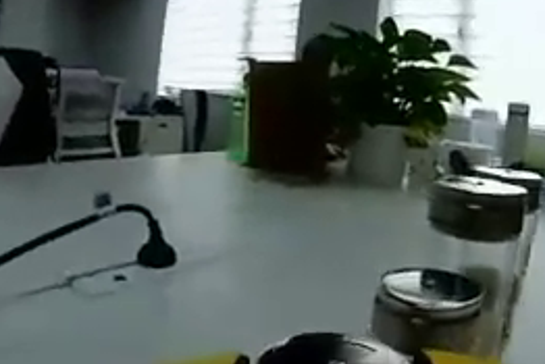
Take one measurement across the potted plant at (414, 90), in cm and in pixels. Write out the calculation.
Actual size ≈ 30.6 cm
Edge pixels: (334, 116), (466, 74)
Size in pixels = √((466 - 334)² + (116 - 74)²) = 139 px
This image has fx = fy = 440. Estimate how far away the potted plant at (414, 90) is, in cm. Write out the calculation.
Depth = focal length × actual size / size in pixels = 440 × 30.6 / 139 = 96.9 cm
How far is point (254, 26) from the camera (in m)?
3.402
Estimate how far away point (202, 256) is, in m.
0.418
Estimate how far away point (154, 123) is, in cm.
294.5
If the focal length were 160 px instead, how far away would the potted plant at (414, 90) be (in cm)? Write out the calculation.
Depth = focal length × actual size / size in pixels = 160 × 30.6 / 139 = 35.2 cm
